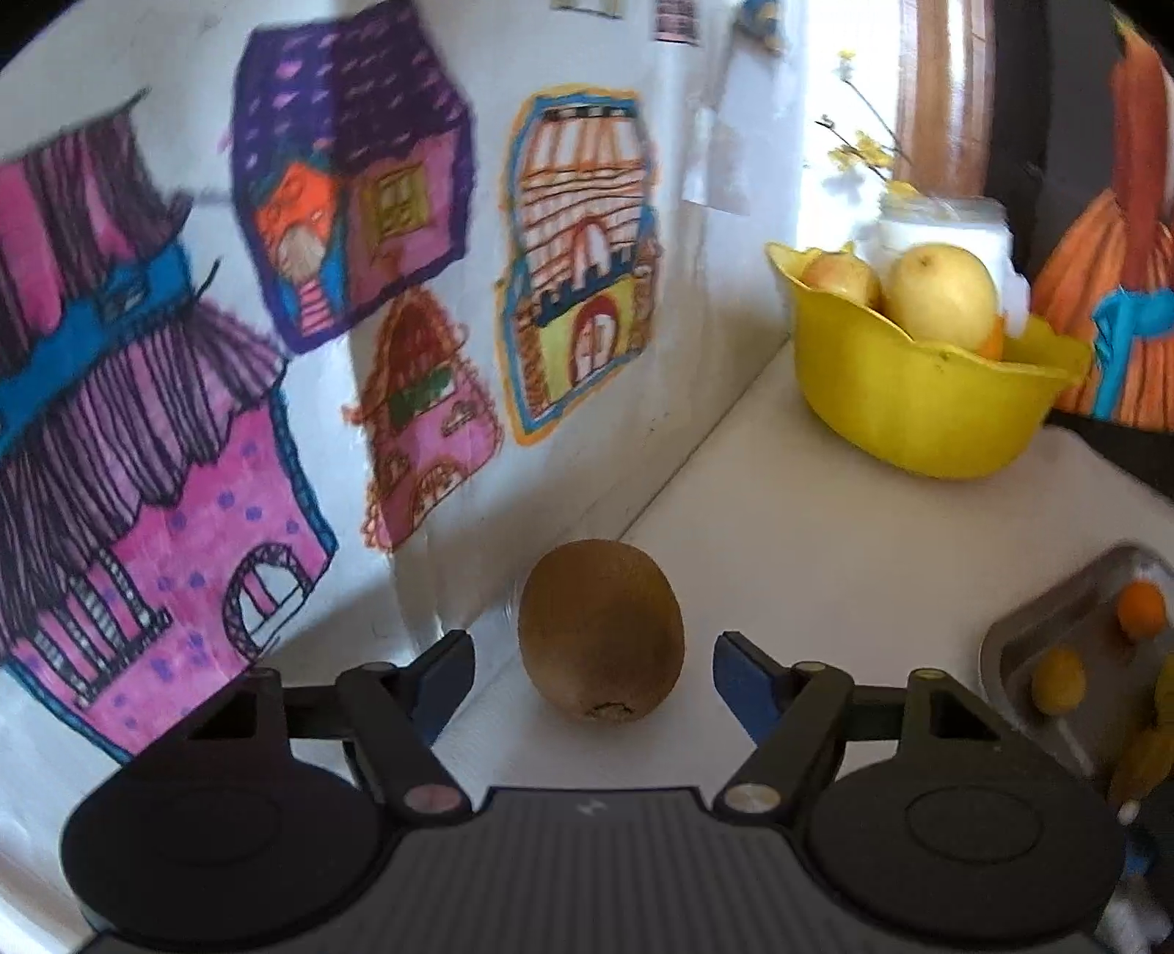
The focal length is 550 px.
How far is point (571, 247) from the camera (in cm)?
14.2
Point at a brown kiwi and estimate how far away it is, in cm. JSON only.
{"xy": [601, 627], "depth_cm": 14.8}
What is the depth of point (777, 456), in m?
0.29
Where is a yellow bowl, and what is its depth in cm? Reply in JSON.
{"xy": [943, 412], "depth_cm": 22.7}
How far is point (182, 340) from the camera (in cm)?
6.4
